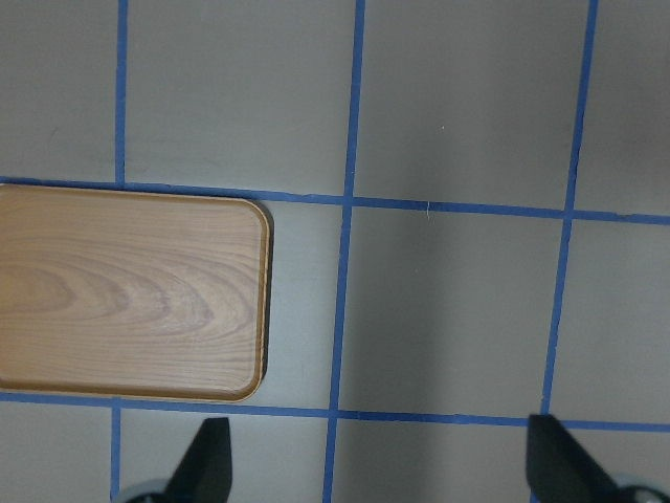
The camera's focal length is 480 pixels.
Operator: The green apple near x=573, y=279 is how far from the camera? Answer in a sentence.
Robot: I can't see the green apple here.
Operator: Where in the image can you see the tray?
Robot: x=127, y=294
